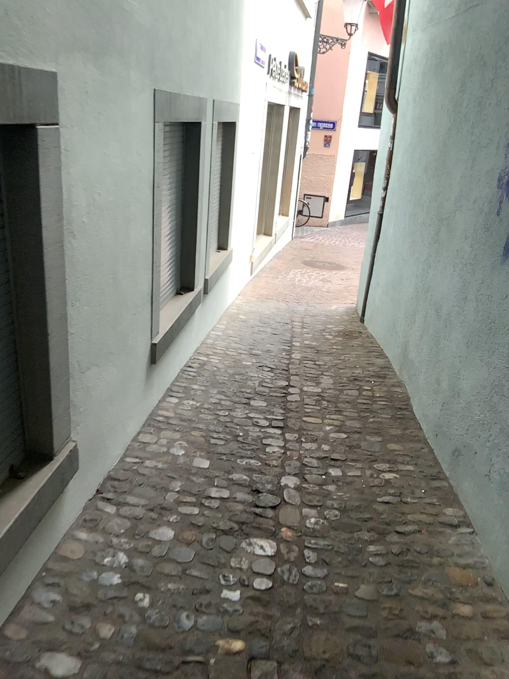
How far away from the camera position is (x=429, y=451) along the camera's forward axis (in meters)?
3.20

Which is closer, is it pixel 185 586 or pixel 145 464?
pixel 185 586

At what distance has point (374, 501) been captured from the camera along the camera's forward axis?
2.72 m

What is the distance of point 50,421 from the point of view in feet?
6.64

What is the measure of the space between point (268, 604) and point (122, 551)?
23.8 inches

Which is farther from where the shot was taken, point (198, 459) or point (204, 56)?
point (204, 56)

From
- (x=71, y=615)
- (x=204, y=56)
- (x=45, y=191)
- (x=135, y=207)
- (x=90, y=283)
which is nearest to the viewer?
(x=45, y=191)

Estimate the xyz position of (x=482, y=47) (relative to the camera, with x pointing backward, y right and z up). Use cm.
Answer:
(-304, 123, 153)

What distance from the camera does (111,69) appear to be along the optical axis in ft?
7.13

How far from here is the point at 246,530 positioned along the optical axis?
245 centimetres

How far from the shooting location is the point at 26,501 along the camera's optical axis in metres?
1.88

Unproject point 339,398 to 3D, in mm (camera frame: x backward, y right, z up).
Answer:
(-3887, 591, -453)

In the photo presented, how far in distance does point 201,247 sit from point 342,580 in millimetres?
2834

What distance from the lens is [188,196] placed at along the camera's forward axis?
4039 mm

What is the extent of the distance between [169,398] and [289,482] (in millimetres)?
1105

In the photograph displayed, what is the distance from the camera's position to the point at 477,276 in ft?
9.28

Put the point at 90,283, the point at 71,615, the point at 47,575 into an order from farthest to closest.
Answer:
the point at 90,283 → the point at 47,575 → the point at 71,615

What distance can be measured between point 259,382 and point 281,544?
1737 mm

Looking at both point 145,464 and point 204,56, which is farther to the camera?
point 204,56

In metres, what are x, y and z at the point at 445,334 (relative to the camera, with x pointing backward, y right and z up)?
(-3.22, 1.09, -0.01)

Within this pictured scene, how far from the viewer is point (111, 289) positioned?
250cm

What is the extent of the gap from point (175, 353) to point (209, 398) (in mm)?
437

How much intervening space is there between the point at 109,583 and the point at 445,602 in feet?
4.14
